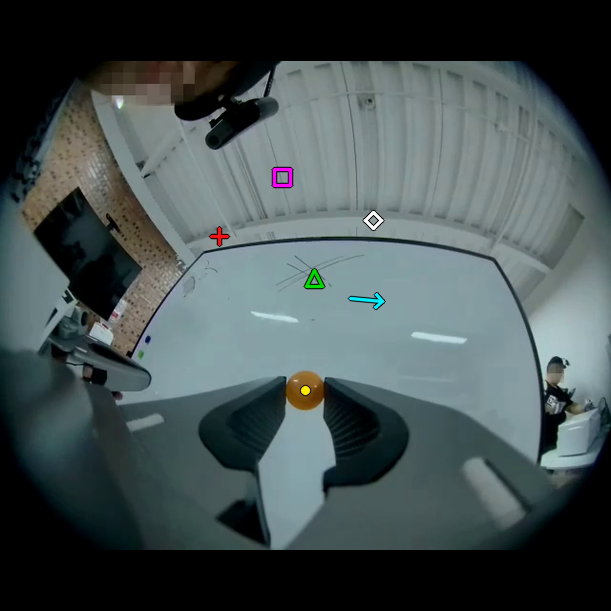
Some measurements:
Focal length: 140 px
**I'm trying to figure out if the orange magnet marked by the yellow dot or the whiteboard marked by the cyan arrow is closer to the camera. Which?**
the orange magnet

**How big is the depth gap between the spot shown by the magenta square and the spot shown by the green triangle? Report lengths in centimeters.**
90.2 cm

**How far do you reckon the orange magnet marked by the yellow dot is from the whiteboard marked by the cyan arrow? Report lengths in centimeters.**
22.6 cm

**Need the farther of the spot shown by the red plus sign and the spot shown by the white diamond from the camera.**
the spot shown by the red plus sign

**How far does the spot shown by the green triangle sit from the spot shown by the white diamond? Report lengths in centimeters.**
142.7 cm

